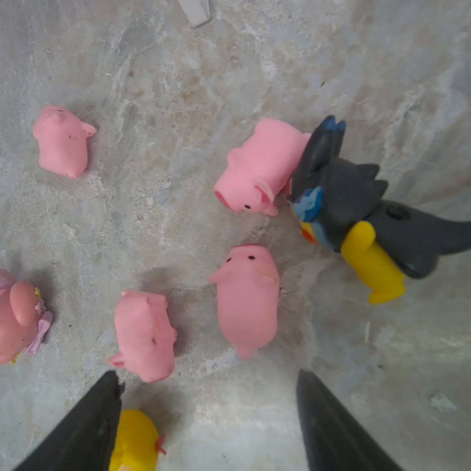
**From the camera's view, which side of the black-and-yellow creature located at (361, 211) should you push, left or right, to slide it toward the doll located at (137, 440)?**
Right.

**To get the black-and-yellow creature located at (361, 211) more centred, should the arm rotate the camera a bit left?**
No.

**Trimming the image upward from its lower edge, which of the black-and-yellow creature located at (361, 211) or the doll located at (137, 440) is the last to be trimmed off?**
The black-and-yellow creature.

